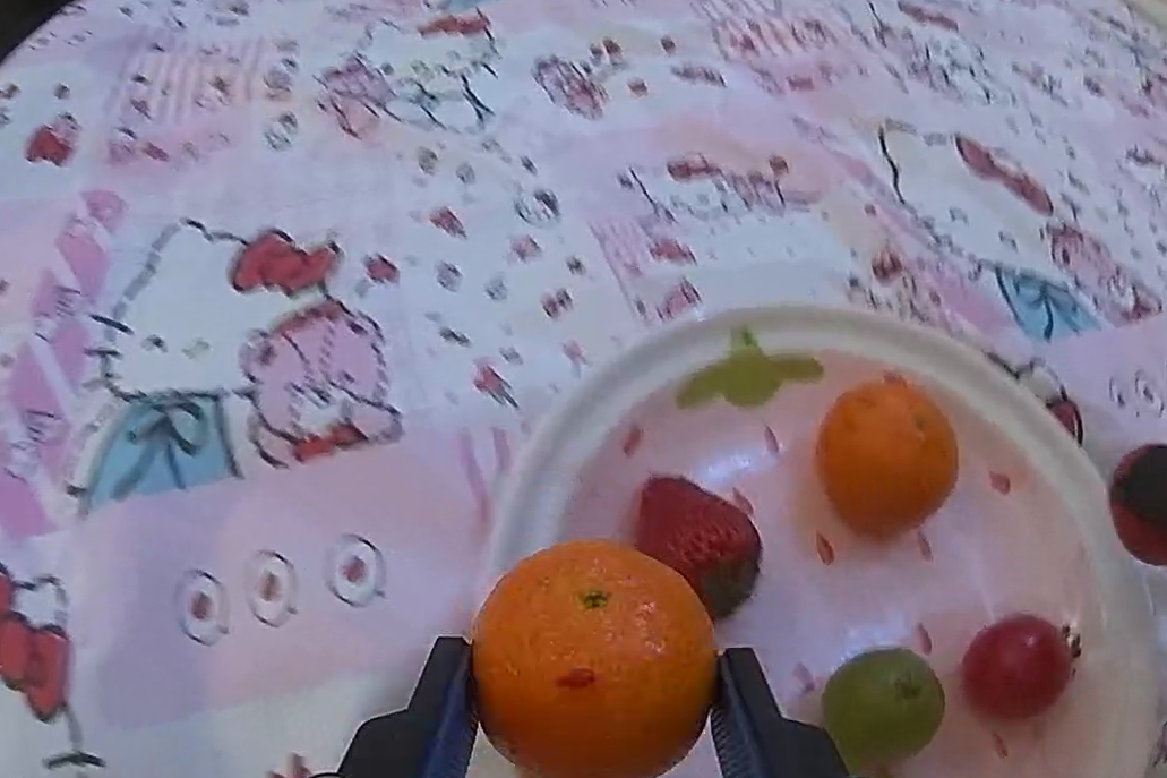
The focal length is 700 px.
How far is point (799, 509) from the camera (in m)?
0.202
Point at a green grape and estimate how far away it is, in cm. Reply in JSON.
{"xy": [885, 698], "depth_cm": 15.0}
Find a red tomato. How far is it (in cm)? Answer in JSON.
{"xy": [1018, 661], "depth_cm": 15.9}
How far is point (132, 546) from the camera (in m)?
0.159
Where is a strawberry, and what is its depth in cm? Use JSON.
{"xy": [691, 529], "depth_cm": 16.9}
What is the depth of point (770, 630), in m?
0.183
